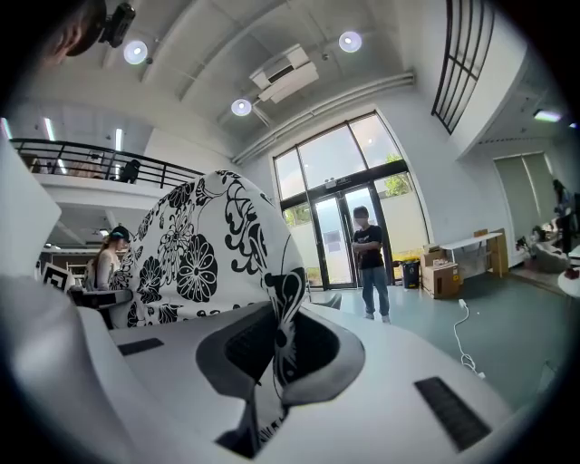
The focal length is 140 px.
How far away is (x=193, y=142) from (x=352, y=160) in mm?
4459

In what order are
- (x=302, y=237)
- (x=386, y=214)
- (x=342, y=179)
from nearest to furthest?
(x=386, y=214)
(x=342, y=179)
(x=302, y=237)

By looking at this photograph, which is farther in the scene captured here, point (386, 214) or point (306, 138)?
point (306, 138)

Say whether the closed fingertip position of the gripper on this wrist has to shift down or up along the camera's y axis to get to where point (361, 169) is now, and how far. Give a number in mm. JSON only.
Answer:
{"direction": "up", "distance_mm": 1643}

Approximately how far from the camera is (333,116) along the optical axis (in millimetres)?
2871

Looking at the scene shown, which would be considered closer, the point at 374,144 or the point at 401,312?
the point at 401,312

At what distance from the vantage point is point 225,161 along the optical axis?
13.186ft

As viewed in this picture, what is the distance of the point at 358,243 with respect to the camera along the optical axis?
161.0 cm

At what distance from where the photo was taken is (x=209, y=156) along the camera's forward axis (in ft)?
11.608

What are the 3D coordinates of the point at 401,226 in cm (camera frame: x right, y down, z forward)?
(243.1, -18.6, 246.5)

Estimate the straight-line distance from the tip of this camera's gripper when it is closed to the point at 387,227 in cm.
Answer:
333.0

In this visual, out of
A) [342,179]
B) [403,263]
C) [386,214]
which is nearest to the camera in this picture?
[403,263]

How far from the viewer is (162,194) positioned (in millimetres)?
2281

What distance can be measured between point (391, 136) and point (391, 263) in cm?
299.7

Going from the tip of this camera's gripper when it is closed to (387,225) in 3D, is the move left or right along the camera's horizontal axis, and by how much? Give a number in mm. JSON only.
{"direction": "right", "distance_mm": 2178}

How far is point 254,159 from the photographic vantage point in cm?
431.7

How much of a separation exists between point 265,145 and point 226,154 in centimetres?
137.5

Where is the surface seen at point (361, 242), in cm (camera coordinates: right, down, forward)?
(91.0, 9.6, 159.0)

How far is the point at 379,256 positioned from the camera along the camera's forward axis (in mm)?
1450

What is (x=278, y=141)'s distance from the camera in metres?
3.788

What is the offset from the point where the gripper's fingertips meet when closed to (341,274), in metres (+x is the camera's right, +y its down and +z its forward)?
(1.287, 0.899, 3.013)

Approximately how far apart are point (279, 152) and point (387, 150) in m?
3.110

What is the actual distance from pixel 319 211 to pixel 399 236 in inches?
77.26

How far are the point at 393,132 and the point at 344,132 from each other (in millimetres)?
1297

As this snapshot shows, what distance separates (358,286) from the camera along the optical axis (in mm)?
2875

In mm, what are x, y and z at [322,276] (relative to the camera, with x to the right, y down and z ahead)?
(856, 1061, 3311)

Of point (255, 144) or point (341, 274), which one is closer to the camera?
point (341, 274)
